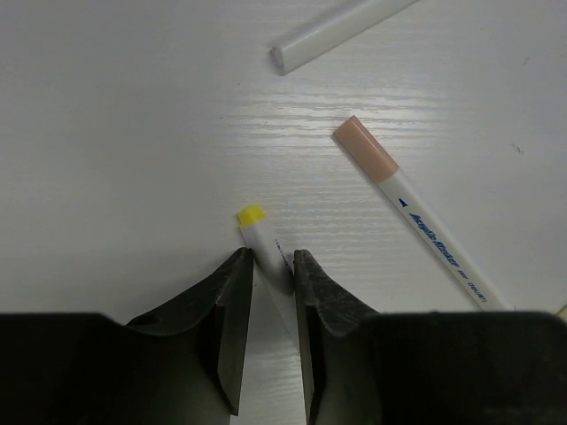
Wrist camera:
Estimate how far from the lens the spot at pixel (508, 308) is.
158 mm.
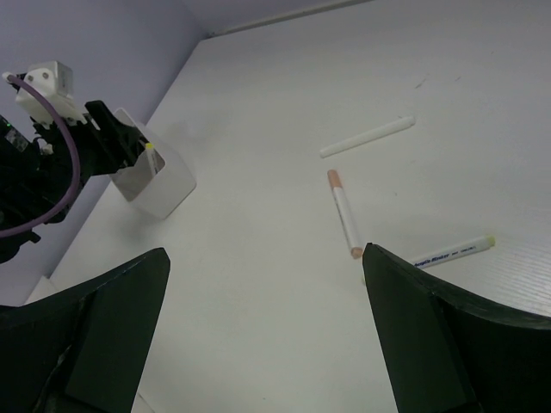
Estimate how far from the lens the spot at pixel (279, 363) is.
353 mm.
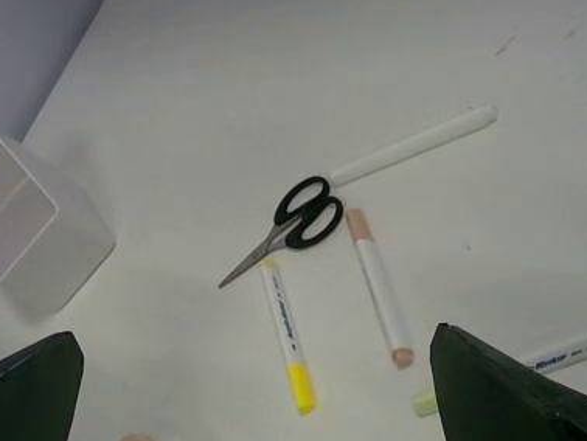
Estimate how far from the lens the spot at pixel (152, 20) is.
785 mm.
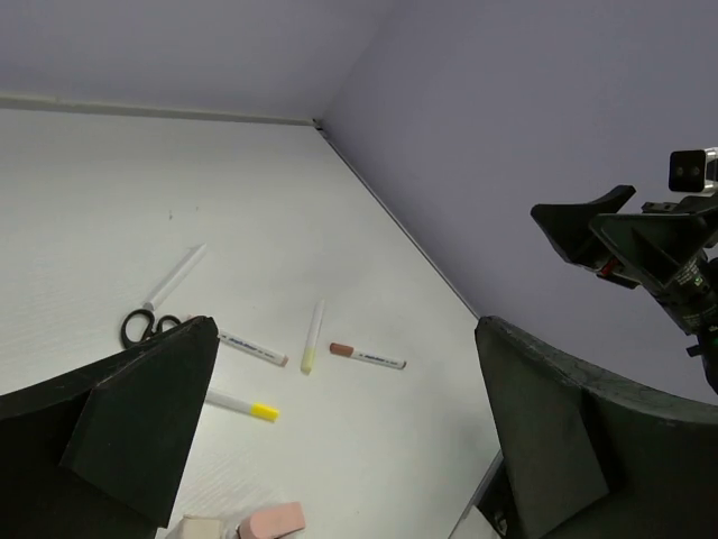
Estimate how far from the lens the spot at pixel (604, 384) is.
85 mm.
